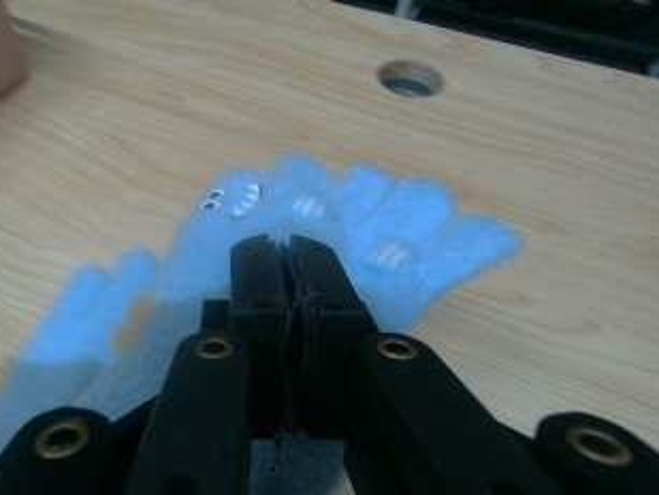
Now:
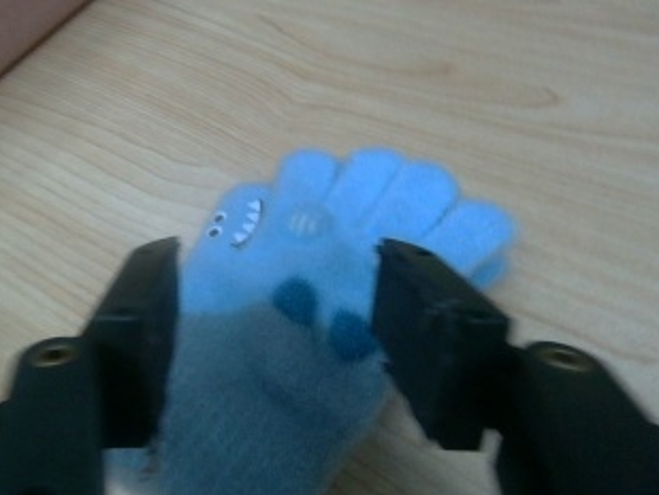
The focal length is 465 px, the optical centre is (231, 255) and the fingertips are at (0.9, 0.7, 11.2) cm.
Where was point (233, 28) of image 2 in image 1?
[90, 143]
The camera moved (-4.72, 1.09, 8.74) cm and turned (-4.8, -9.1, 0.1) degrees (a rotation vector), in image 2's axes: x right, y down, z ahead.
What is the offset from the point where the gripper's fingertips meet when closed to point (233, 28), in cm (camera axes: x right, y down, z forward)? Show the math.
In image 1: (90, 143)
Lens distortion: small
Without the rotation = (90, 143) rotated by (4.8, 9.1, -0.1) degrees = (165, 106)
Parallax in y = 106 - 28 = 78 px
Pixels from centre = 106 - 255 = -149 px
Depth = (focal length * move down - pixels from centre * move ahead) / parallax = (465 * 1.09 - (-149) * 8.74) / 78 = (506.85 - (-1302.26)) / 78 = 1809.11 / 78 = 23.2 cm
Right of the camera = (x - centre x) * depth / focal length = (233 - 231) * 23.2 / 465 = 0.1 cm
Down from the camera = (y - centre y) * depth / focal length = (28 - 255) * 23.2 / 465 = -11.3 cm
Offset = (right, down, depth) - fingertips = (0.1, -11.3, 23.2) - (0.9, 0.7, 11.2) = (-0.8, -12.0, 12.0) cm
Between the fingers? no
